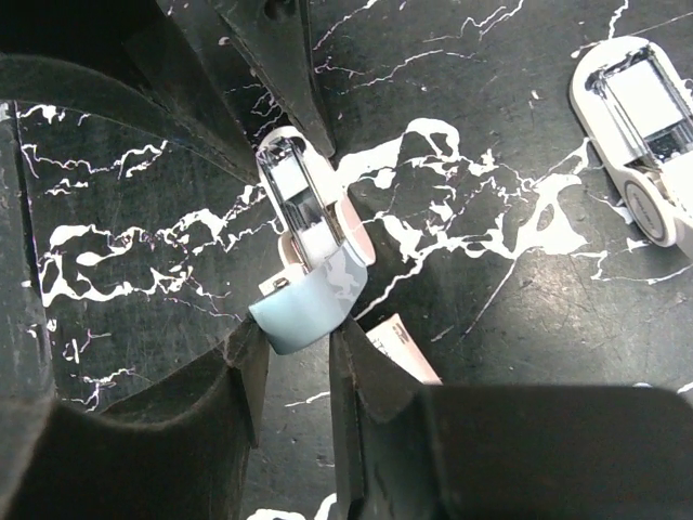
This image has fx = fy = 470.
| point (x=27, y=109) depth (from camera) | 23 cm |
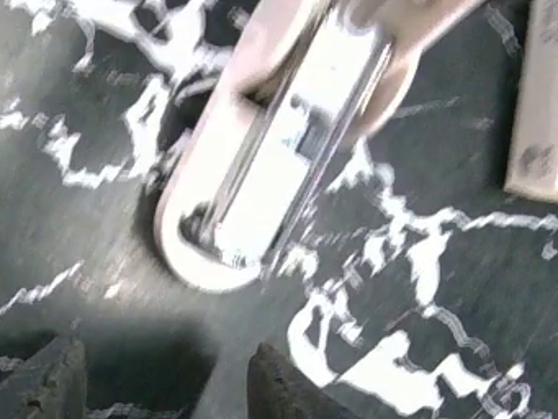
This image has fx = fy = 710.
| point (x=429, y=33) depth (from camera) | 14 cm |
